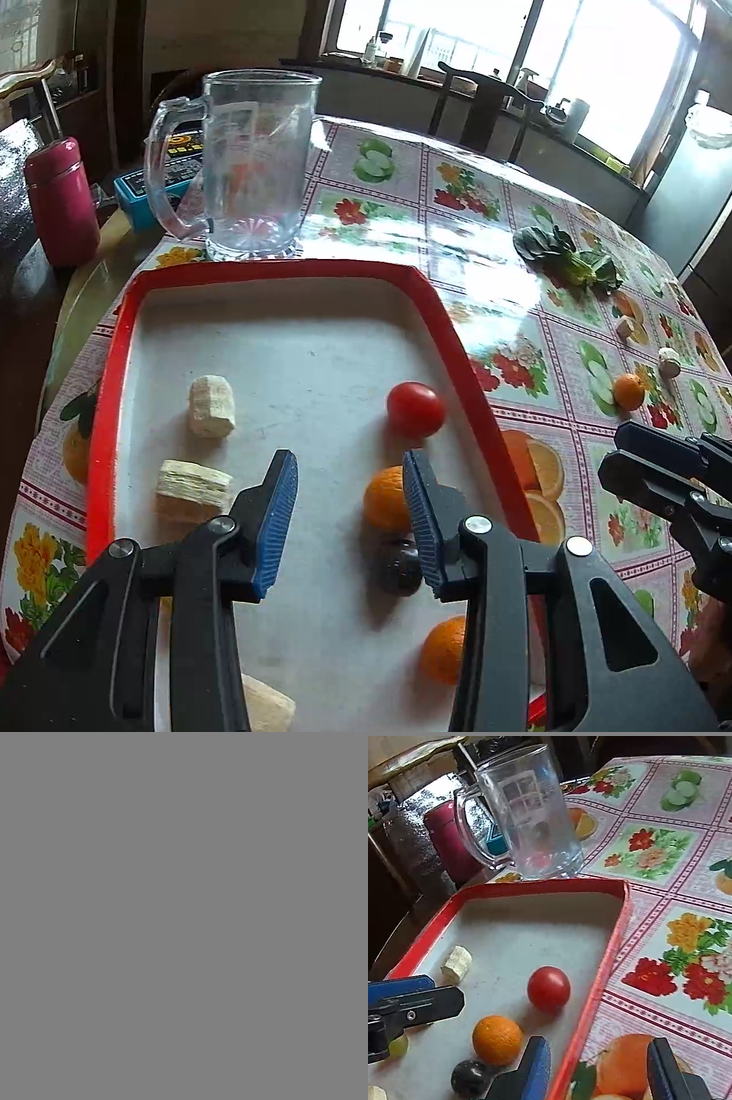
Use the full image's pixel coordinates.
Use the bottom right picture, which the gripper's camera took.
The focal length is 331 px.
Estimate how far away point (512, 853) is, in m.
0.347
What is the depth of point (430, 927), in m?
0.319
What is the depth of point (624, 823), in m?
0.403
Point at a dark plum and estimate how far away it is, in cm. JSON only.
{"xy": [470, 1077], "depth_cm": 19.3}
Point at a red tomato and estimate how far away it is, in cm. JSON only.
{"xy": [548, 988], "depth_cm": 22.5}
